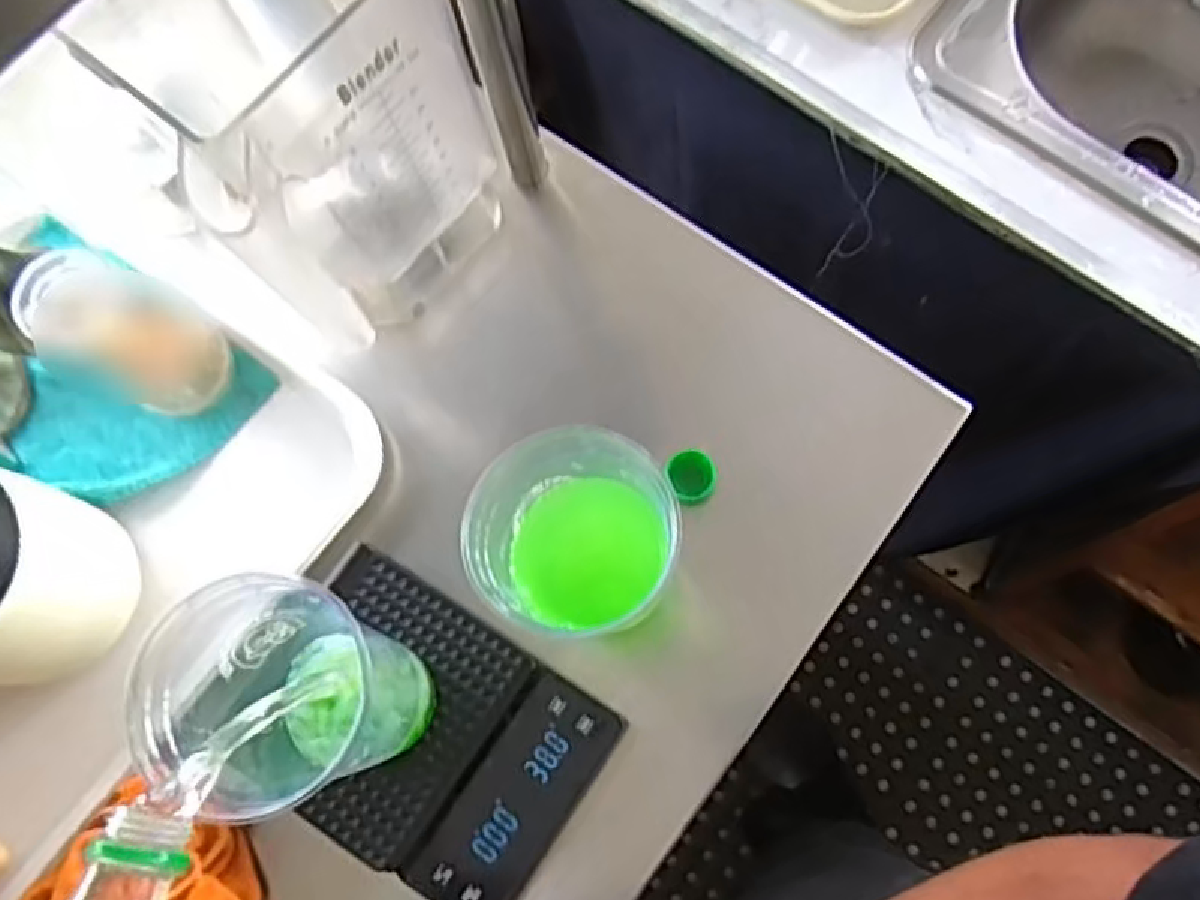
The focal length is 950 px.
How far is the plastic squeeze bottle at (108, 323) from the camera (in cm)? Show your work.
Edge pixels: (15, 281), (229, 381)
Actual size ≈ 13.2 cm
Size in pixels = √((229 - 15)² + (381 - 281)²) = 236 px
Depth = focal length · actual size / size in pixels = 950 · 13.2 / 236 = 53.1 cm
